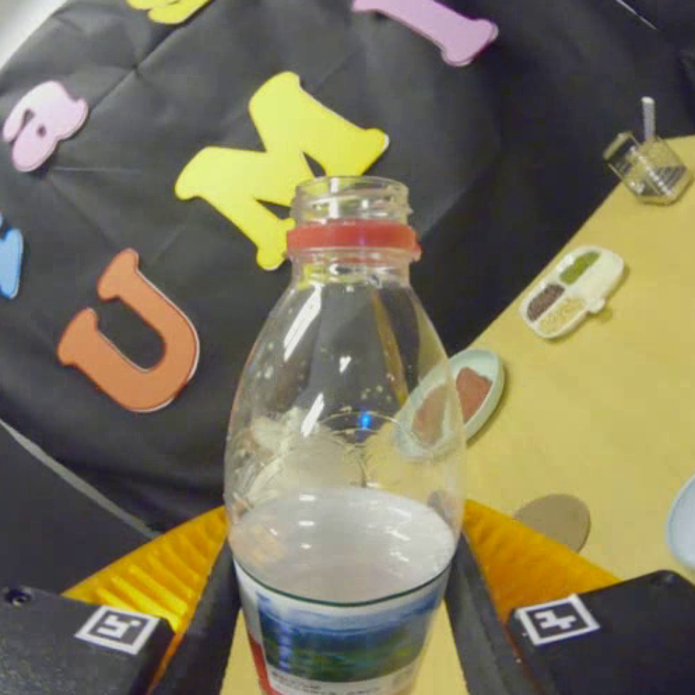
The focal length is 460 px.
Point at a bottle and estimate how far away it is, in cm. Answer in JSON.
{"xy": [343, 464], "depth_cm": 9.0}
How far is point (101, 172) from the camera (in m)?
0.828
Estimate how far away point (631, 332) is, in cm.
45.5
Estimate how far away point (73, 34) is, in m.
0.762
